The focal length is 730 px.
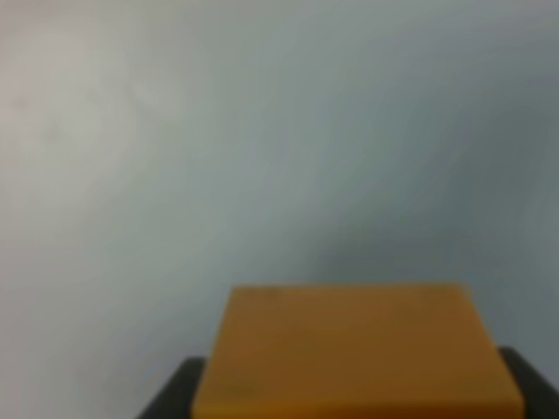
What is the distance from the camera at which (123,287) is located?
0.18 metres

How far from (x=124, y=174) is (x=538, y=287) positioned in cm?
10.9

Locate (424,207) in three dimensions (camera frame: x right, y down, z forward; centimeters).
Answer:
(3.7, -0.1, 18.4)

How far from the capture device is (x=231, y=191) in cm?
18.1

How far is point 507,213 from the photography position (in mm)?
185

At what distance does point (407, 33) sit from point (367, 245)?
0.176 feet

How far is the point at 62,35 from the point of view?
7.13 inches

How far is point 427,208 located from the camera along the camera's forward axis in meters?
0.18

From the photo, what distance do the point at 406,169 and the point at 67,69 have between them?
8.7cm

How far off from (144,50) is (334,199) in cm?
6.0

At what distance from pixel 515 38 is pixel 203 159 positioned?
3.28 inches

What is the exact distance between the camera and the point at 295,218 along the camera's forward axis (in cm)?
18.2

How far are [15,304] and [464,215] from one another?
11.5 centimetres

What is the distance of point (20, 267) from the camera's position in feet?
0.61

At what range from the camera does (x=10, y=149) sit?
7.19 inches

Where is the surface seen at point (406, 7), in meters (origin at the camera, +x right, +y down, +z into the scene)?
(0.031, -0.049, 0.179)

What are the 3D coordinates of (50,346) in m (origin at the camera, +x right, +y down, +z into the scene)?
(-0.057, 0.034, 0.187)

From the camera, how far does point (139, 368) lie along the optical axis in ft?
0.61
